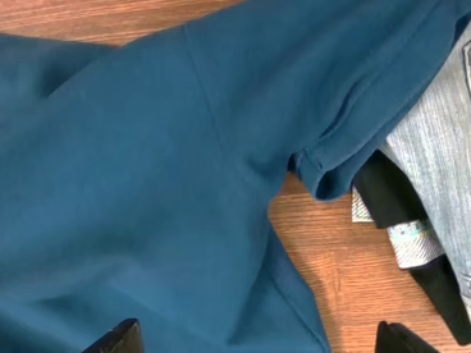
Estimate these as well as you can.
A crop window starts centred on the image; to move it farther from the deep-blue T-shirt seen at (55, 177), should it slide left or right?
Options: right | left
right
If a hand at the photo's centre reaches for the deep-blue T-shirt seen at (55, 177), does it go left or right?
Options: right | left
left
